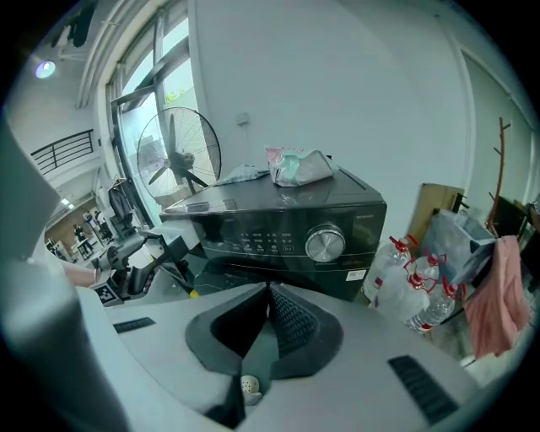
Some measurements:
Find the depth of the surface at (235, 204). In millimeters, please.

253 mm

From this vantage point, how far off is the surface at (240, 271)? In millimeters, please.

275 mm

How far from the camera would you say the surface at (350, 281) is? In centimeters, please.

23.0 cm

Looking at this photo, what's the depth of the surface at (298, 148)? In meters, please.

0.788 m

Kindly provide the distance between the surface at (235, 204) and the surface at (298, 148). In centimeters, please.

75.9 cm

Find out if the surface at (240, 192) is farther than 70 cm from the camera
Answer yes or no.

no

